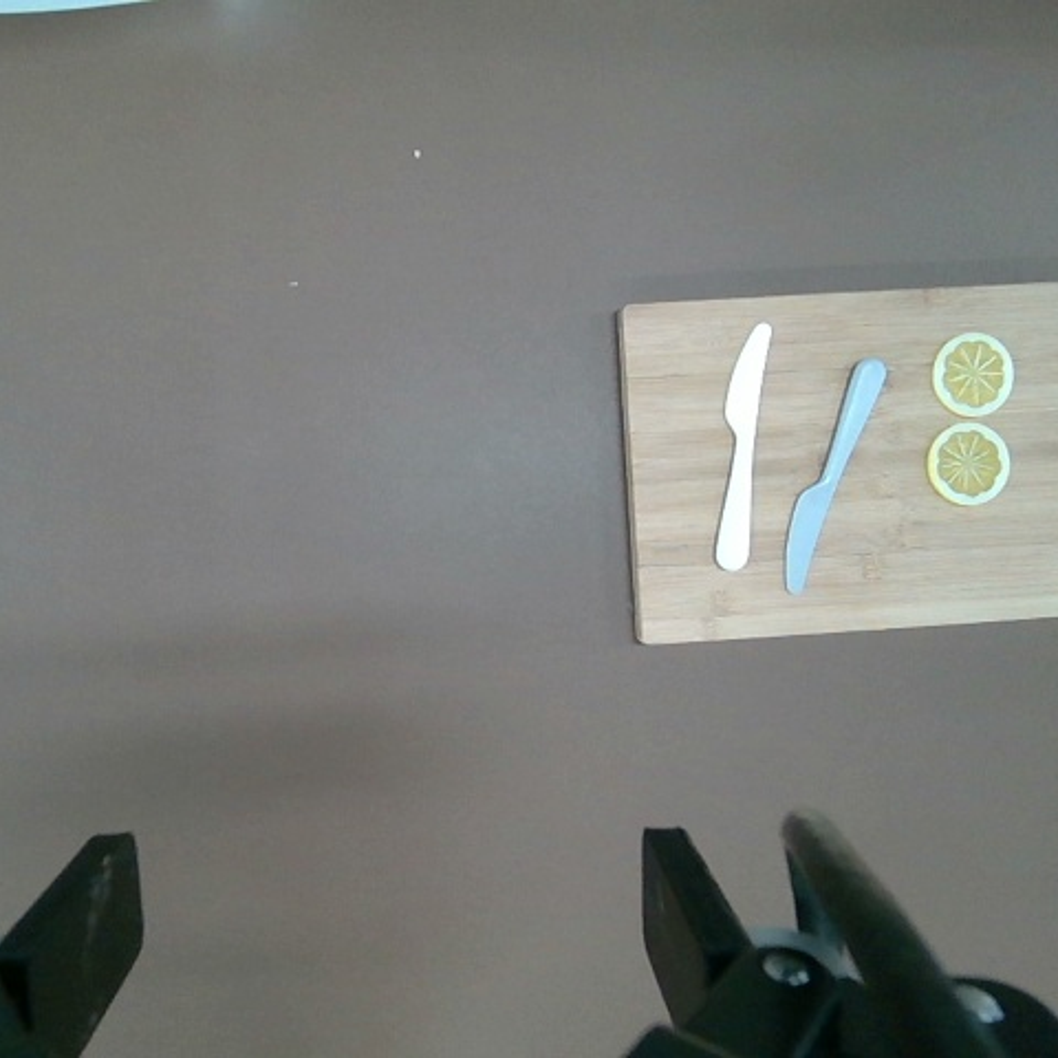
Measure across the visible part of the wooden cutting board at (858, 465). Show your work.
Physical size: about 23.6 cm
Opposite edges: (849, 295), (867, 629)
Size in the image = sqrt((867 - 849)^2 + (629 - 295)^2) = 334 px
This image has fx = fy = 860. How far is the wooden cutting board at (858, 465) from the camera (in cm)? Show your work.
Distance from the camera = focal length * physical size / size in the image = 860 * 23.6 / 334 = 60.8 cm
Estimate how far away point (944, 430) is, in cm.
59.8
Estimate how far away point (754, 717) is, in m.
0.61
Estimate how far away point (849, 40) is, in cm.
60.5
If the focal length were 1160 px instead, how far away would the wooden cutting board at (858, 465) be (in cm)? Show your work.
Distance from the camera = focal length * physical size / size in the image = 1160 * 23.6 / 334 = 82.0 cm
